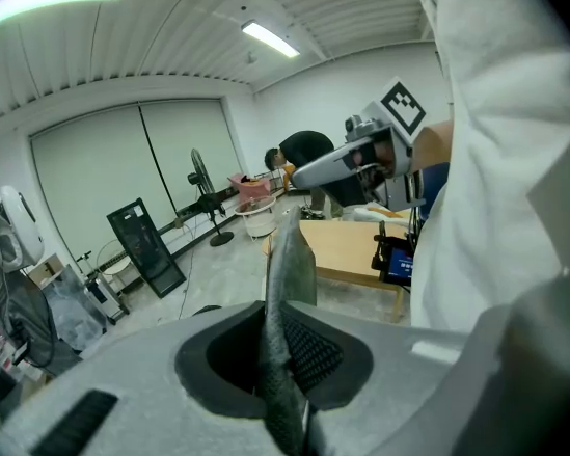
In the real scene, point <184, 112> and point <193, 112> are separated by 0.2 m, point to point.
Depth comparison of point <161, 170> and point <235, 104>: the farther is point <235, 104>.
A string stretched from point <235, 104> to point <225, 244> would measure 3.2 m.
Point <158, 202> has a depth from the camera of 2.1 m.
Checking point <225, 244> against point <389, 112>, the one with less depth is point <389, 112>.
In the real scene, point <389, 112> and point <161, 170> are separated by 3.0 m, point to point.
